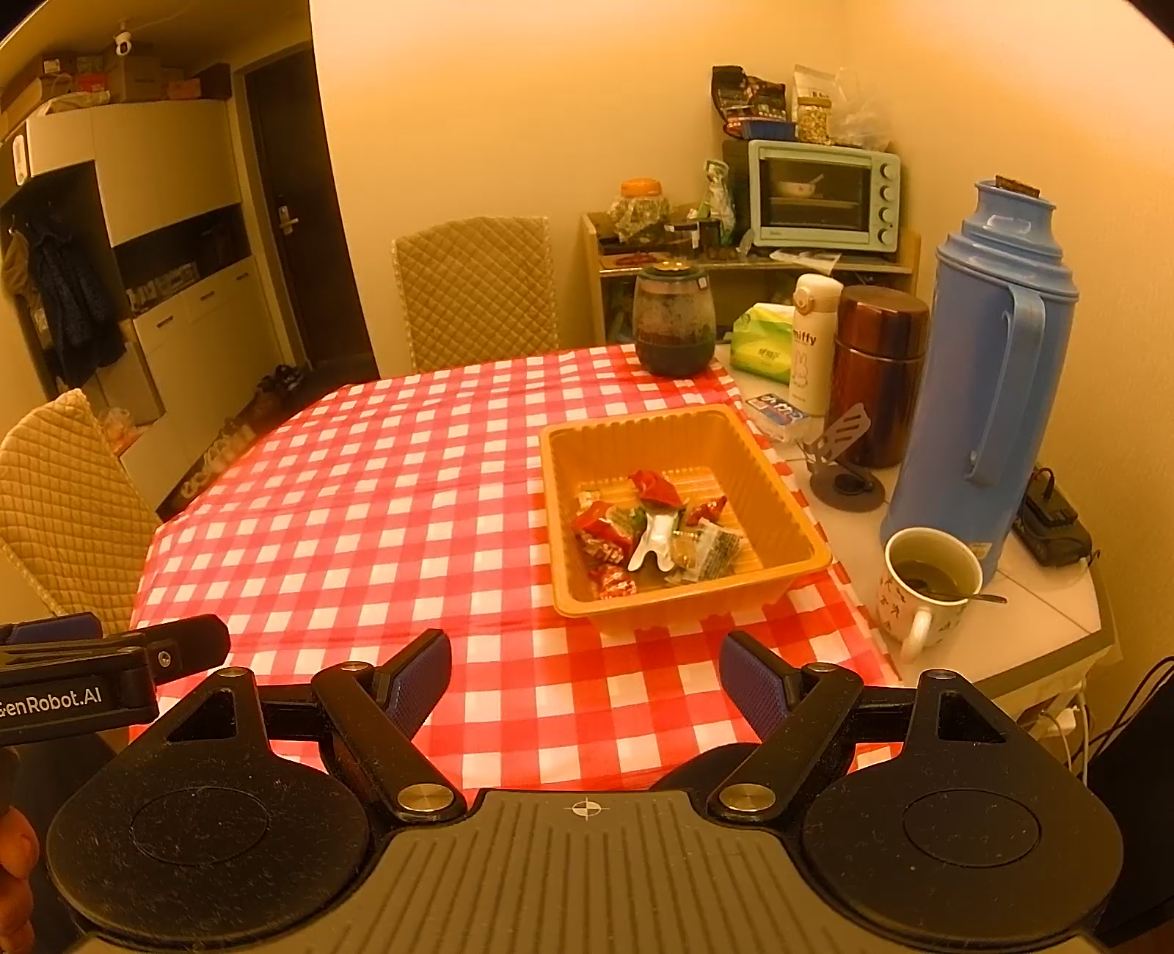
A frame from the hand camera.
| the yellow plastic tray width (millimetres) | 213 |
| the white bottle camera depth (millimetres) | 595 |
